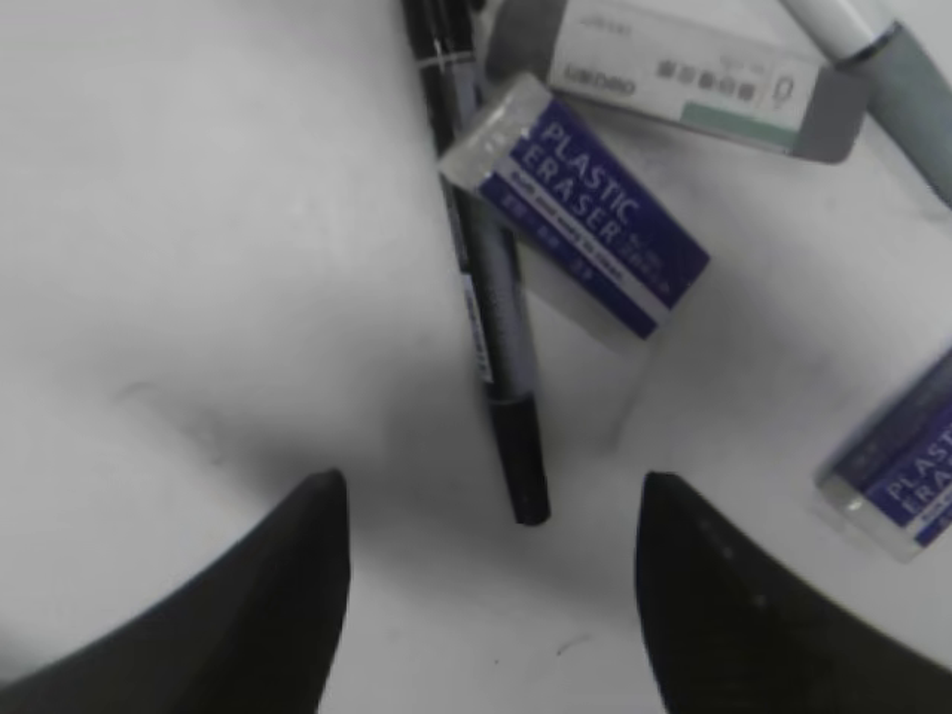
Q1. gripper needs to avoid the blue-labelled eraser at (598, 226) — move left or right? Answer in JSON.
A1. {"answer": "left"}

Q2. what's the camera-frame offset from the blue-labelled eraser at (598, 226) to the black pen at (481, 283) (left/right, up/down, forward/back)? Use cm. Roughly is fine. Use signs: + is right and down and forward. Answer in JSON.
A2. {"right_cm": -2, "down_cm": 1, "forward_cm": 1}

